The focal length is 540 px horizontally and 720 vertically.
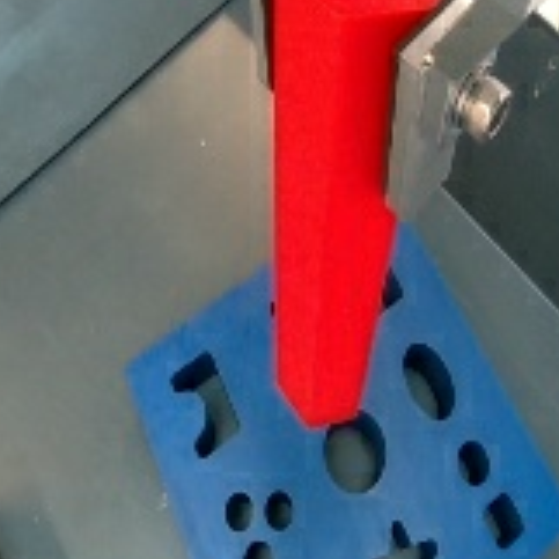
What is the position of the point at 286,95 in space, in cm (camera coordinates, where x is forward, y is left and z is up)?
(13.7, -0.2, 3.5)

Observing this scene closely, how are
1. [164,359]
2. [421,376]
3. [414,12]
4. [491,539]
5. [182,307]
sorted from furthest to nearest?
[182,307], [421,376], [164,359], [491,539], [414,12]

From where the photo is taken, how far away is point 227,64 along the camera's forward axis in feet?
1.757

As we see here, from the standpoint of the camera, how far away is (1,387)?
450 millimetres

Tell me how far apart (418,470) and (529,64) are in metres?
0.237

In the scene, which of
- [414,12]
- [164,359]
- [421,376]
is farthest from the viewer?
[421,376]

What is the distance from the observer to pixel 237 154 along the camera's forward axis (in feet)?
1.661

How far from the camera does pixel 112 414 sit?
17.35 inches

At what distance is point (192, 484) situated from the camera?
1.229 ft

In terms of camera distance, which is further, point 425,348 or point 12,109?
point 12,109

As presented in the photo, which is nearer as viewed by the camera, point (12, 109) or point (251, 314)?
point (251, 314)

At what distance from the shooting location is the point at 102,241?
1.588ft

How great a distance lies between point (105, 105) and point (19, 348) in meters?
0.182

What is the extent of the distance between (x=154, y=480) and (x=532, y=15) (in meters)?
0.381

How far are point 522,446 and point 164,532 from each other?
262mm

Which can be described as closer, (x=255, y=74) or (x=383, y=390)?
(x=383, y=390)

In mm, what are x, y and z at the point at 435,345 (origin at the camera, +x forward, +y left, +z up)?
(398, -116, -36)

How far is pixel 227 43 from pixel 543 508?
418 millimetres

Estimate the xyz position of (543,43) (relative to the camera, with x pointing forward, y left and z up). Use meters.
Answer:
(0.368, -0.191, 0.128)

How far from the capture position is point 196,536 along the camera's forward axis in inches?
14.39

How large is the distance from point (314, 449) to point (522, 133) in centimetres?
24.4

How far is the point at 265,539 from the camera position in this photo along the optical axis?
365mm

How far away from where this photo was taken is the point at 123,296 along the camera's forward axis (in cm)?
46.9
